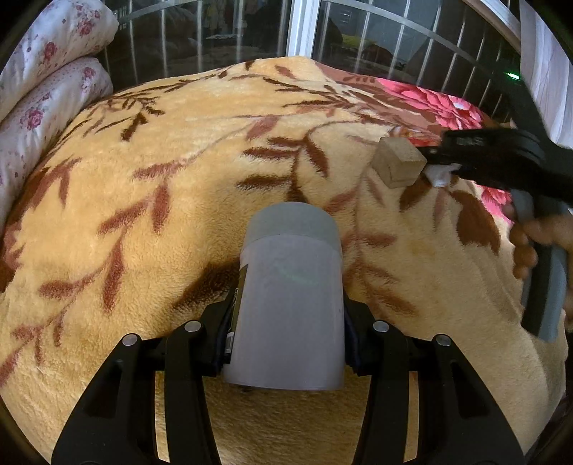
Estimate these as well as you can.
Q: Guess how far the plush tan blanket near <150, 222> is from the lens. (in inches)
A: 5.1 in
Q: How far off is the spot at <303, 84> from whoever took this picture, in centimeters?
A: 31.7 cm
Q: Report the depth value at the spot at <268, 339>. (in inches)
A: 2.5 in
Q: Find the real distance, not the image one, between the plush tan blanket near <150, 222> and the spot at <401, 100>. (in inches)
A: 19.4 in
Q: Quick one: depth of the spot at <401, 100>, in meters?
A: 0.361 m
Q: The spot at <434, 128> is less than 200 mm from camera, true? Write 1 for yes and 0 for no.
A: 0
